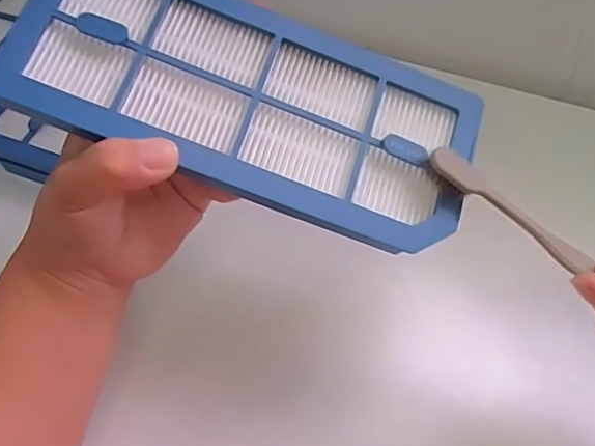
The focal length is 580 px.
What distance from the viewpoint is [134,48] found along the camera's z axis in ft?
0.799

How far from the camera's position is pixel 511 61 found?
0.455 meters

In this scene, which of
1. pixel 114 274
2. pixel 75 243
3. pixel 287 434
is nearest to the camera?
pixel 75 243

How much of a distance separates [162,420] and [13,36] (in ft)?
0.736

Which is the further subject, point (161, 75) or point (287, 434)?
point (287, 434)

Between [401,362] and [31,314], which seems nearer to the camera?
[31,314]

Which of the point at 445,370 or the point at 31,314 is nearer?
the point at 31,314

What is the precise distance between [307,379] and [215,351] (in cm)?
6.0

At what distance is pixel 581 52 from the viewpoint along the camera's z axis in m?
0.433

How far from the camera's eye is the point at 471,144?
0.274m

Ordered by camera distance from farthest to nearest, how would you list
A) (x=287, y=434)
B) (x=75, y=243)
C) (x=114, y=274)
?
1. (x=287, y=434)
2. (x=114, y=274)
3. (x=75, y=243)

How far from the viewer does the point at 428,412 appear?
34.8 centimetres

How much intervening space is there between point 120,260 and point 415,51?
0.302 m

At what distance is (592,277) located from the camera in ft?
0.815

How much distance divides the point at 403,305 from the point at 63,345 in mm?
206

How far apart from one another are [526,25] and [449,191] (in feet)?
0.769

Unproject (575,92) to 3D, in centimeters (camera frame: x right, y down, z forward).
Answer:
(22.1, -10.4, 46.3)

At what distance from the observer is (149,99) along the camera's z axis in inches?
9.70

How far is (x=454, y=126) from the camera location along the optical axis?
0.275 m

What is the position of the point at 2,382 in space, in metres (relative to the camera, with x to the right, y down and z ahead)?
(-0.131, 0.070, 0.257)

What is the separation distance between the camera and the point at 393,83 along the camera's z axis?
0.893 ft

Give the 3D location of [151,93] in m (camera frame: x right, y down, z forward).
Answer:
(-0.063, -0.056, 0.247)

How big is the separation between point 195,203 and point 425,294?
16.8 centimetres
